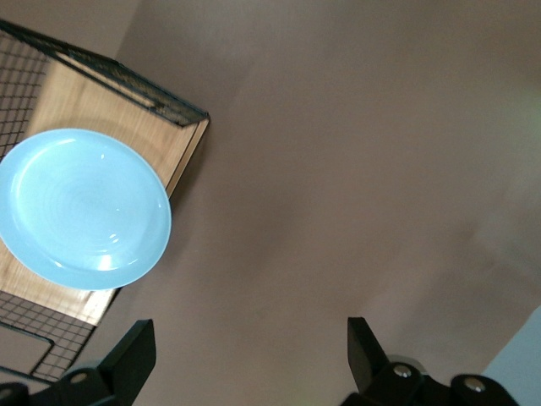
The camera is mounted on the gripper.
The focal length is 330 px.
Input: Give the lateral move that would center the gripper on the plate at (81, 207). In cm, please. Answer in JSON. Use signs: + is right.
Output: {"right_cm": -19.9}
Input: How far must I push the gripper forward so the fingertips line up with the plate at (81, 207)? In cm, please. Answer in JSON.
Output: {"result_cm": 20.3}
